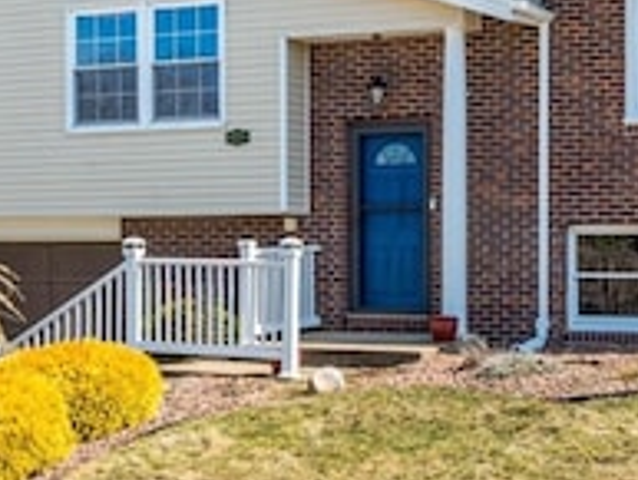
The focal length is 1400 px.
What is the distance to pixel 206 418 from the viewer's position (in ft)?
33.9

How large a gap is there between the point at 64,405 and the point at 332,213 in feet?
16.3

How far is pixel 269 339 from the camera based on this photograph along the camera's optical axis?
12900 millimetres

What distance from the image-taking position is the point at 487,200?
13.7m

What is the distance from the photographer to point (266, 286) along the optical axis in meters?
13.1

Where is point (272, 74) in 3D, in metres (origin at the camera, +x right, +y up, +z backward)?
(-0.46, 1.66, -14.08)

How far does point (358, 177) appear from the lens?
47.4 ft

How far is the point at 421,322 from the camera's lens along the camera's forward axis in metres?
14.0

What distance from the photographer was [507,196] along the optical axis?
44.6 ft

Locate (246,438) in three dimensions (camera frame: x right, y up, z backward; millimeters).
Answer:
(-497, -1371, -9701)

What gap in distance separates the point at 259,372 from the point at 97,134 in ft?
12.8

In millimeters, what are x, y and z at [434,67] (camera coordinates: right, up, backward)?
(1161, 1716, -13945)

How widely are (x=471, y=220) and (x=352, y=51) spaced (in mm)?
2144

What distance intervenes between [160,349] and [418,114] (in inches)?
140

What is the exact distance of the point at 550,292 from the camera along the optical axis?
13.4 meters

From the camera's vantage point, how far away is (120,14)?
14826 millimetres

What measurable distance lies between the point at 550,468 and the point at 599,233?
17.4ft

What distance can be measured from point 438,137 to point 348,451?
5427 mm
